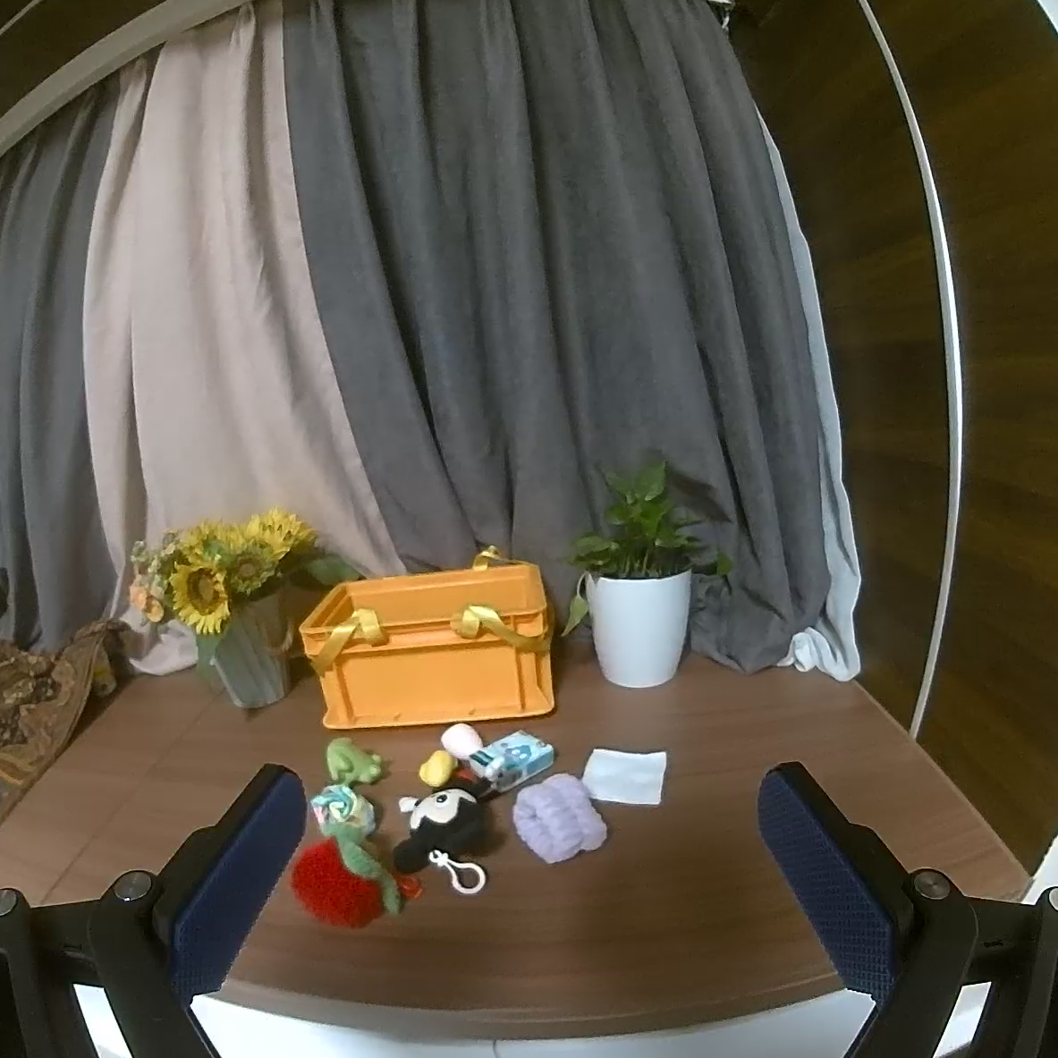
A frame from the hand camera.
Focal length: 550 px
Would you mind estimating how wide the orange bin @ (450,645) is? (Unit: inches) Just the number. 11.1
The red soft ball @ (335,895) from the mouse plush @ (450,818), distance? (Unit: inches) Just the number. 4.6
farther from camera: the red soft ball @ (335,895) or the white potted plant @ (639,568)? white potted plant
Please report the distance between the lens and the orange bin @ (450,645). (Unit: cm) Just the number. 61.8
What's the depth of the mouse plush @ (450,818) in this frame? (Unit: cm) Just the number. 43.0
